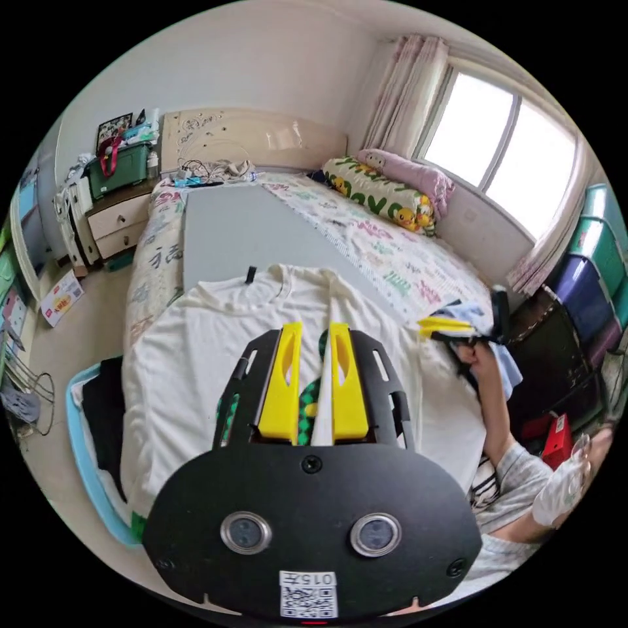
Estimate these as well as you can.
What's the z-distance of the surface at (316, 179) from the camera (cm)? 203.8 centimetres
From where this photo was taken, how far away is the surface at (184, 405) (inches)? 12.2 inches
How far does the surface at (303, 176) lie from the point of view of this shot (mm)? 2063 millimetres
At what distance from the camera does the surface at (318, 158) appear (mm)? 2231 millimetres
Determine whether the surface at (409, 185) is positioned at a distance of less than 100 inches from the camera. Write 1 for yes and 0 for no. 1
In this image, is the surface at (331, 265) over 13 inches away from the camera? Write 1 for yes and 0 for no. 1
